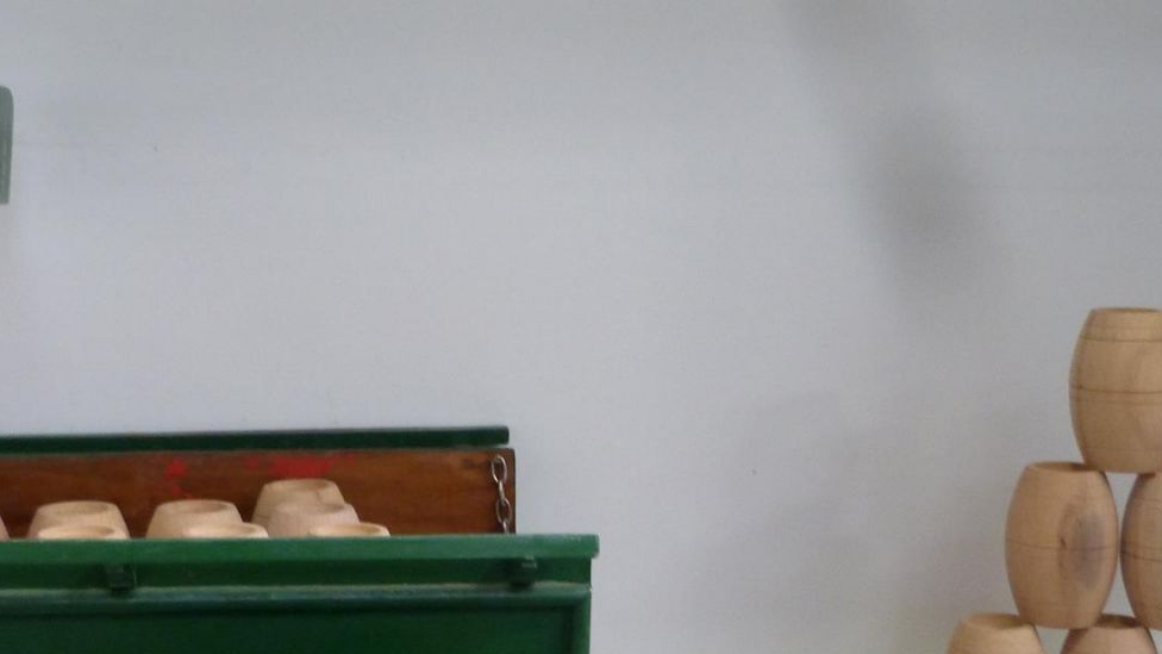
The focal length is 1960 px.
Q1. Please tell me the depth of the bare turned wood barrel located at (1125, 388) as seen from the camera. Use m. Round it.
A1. 0.96 meters

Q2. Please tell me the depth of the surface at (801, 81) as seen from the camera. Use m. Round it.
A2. 1.08 meters

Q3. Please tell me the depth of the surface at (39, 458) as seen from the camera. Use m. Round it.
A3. 1.01 meters

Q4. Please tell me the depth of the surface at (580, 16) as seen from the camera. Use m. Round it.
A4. 1.06 meters

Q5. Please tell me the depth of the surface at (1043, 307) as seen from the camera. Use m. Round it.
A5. 1.11 meters

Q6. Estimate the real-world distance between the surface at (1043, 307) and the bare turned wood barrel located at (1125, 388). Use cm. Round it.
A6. 16 centimeters

